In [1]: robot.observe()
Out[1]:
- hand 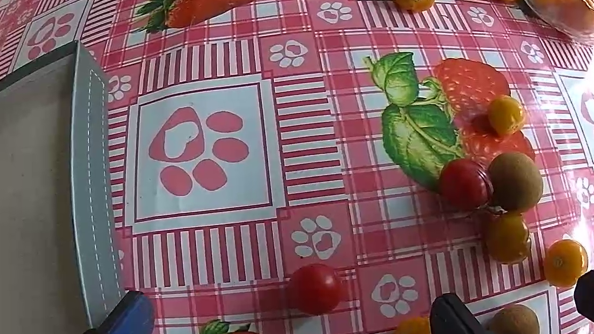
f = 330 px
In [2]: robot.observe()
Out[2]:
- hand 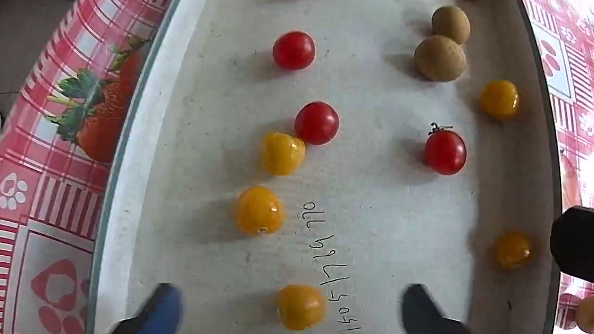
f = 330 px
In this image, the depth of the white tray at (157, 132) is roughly sixteen centimetres.
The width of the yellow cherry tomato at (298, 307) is two centimetres.
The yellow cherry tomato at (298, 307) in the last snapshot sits thirteen centimetres from the camera.
